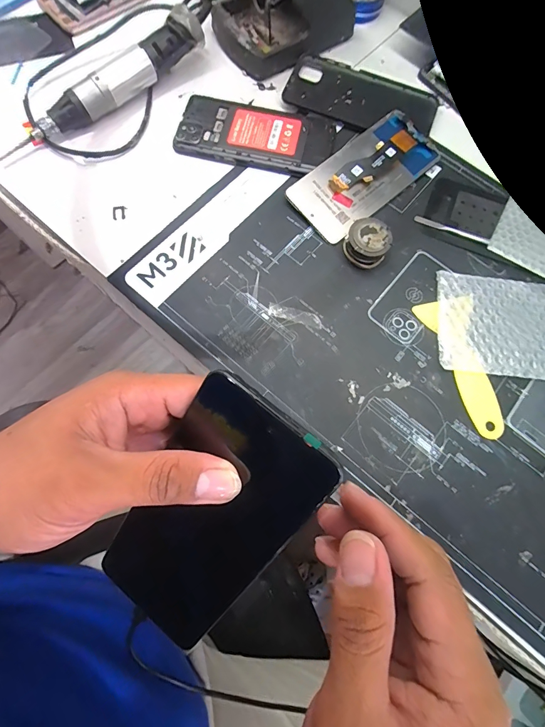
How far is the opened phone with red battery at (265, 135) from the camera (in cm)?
36.8
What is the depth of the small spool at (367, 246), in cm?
33.1
